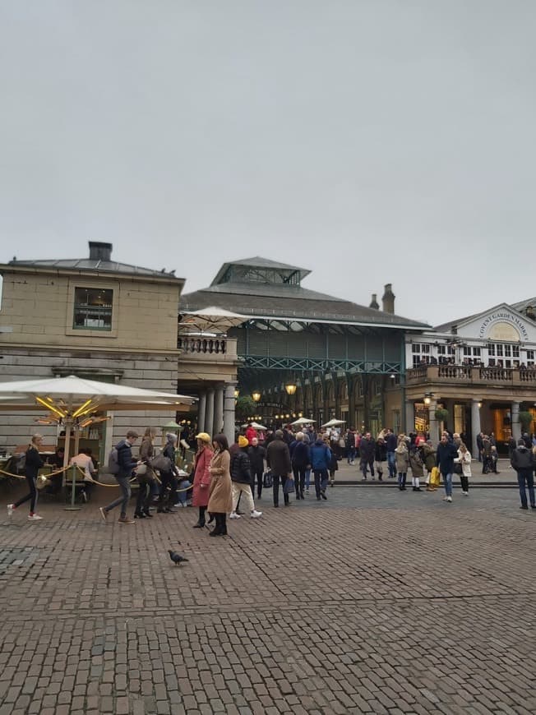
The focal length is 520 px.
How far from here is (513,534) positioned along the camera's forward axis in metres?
9.80

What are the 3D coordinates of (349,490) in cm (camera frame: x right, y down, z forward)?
(262, 426, 1656)

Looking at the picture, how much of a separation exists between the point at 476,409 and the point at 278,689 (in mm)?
33364

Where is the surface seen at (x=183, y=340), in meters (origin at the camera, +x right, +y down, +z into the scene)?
(-3.65, -0.73, 22.34)

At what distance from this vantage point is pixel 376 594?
20.2 feet

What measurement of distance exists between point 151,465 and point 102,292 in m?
10.9

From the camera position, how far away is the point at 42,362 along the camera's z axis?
19.1 m

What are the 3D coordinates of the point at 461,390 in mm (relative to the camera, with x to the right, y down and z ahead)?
(12829, 2206, 34219)

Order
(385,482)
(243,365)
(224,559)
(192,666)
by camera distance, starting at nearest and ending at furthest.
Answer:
(192,666), (224,559), (385,482), (243,365)

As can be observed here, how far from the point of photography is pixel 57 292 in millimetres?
19484

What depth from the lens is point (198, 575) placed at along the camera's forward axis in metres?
6.68

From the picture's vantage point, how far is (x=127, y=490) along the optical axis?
33.3 ft

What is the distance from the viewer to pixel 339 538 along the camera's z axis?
29.8 ft

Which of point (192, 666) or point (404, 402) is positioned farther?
point (404, 402)

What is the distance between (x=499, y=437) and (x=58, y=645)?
3733cm

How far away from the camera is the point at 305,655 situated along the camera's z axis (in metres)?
4.50

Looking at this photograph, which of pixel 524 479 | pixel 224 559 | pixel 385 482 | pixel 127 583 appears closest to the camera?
pixel 127 583

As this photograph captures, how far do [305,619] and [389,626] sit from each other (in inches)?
33.2

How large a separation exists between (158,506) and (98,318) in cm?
1013

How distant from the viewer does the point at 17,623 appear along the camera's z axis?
5016 mm

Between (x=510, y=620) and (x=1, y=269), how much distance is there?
753 inches

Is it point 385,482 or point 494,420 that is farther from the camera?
point 494,420
